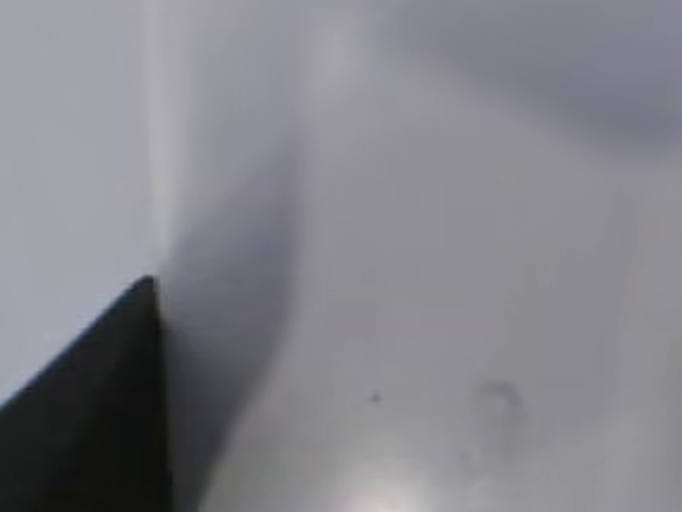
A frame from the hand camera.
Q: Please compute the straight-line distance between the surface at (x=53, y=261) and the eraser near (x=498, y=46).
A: 11.0cm
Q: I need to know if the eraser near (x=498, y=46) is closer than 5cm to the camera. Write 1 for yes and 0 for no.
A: 0
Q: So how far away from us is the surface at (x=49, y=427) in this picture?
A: 9.3cm or so.
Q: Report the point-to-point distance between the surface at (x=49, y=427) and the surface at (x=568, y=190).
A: Roughly 4.6cm in a straight line.
